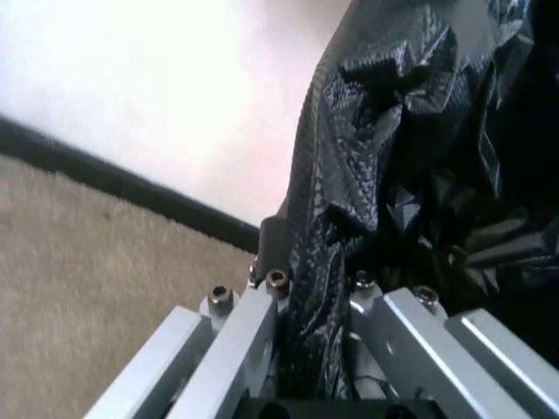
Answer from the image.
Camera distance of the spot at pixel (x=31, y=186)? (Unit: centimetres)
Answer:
39.5 cm
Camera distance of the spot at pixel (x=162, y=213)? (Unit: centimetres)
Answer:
47.9 cm
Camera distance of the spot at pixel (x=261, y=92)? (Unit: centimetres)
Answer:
36.0 cm
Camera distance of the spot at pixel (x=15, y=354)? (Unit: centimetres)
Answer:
31.4 cm
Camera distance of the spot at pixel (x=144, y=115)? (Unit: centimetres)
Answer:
37.6 cm
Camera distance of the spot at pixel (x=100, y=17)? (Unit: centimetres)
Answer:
30.2 cm
